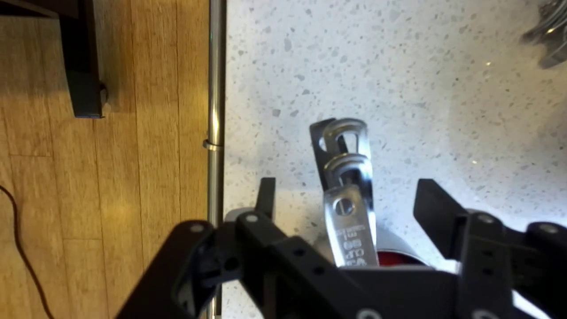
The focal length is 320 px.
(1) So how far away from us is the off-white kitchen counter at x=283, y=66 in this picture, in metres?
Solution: Approximately 0.183 m.
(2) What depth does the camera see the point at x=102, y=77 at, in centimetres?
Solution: About 107.1 cm from the camera.
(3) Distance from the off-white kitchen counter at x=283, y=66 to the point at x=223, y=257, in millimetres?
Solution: Straight line: 114 mm.
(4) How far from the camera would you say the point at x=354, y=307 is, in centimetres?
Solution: 7.2 cm from the camera.
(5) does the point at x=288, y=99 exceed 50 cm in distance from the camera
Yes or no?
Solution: No.
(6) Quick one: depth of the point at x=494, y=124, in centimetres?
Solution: Maybe 19.8 cm.
